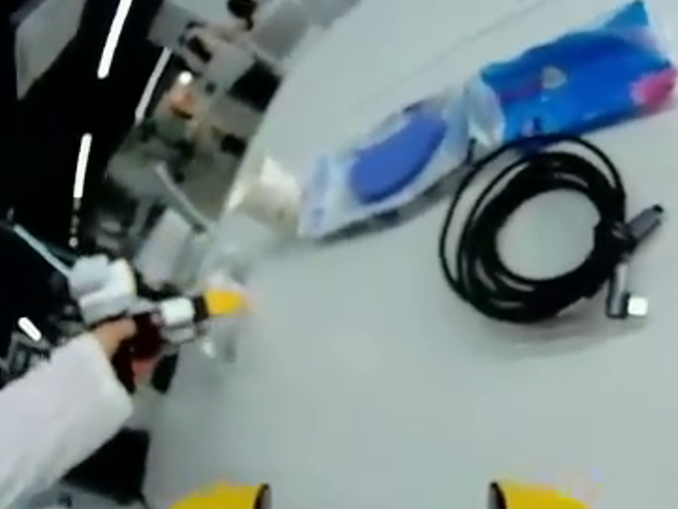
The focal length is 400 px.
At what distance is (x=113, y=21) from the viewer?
3.229 metres

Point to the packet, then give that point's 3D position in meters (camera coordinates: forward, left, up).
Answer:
(498, 102), at (0.247, -0.107, 0.109)

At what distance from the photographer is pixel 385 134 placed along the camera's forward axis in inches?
14.65

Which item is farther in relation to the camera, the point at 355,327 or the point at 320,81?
the point at 320,81

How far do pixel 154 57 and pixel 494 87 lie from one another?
441.5cm

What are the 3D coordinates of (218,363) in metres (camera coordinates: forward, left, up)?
(0.476, 0.154, -0.134)

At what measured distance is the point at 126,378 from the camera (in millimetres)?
359

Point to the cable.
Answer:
(536,224)

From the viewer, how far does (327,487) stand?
9.13 inches

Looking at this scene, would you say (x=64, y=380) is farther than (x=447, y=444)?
Yes

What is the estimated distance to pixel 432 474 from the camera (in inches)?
7.05

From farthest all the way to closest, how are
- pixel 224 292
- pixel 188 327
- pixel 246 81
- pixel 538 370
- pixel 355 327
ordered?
pixel 246 81 → pixel 224 292 → pixel 188 327 → pixel 355 327 → pixel 538 370

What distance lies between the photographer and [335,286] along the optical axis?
33.4 centimetres

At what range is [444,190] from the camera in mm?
280

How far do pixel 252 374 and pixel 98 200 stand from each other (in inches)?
188.00

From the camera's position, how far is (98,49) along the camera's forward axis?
131.32 inches

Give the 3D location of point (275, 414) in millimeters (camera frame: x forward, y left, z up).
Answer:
(322, 57, -136)

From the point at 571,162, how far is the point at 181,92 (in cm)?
444.5

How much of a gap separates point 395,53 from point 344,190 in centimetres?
24.6
